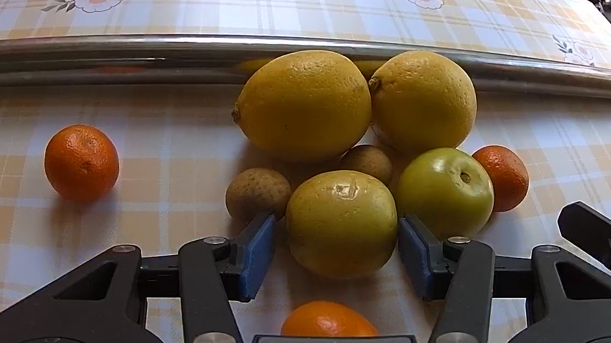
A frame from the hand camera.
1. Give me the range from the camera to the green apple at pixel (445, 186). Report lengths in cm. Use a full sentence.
The range from the camera to the green apple at pixel (445, 186) is 17.4 centimetres.
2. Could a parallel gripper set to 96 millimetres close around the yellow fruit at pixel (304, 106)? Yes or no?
Yes.
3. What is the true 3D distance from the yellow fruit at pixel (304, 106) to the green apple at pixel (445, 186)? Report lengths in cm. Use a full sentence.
Between the yellow fruit at pixel (304, 106) and the green apple at pixel (445, 186), the distance is 7.0 centimetres.
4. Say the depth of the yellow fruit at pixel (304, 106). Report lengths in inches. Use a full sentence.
From where the picture was taken, the yellow fruit at pixel (304, 106) is about 7.0 inches away.
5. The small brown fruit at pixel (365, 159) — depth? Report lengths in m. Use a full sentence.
Looking through the camera, the small brown fruit at pixel (365, 159) is about 0.193 metres away.
